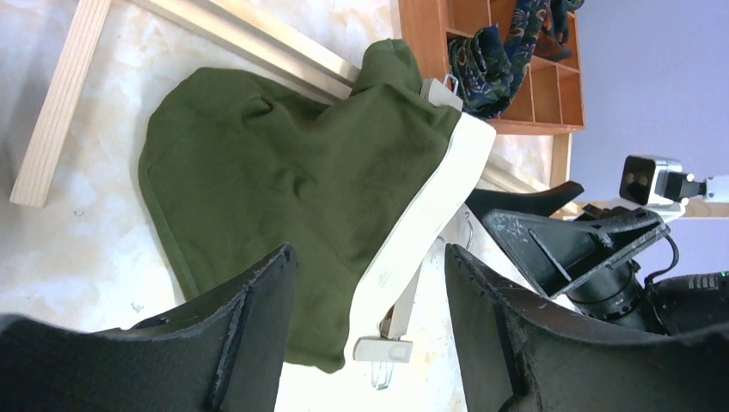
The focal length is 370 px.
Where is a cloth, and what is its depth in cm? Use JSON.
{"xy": [274, 167], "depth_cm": 26.8}
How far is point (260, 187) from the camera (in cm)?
26.3
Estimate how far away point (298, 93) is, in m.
0.291
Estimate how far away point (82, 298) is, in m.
0.202
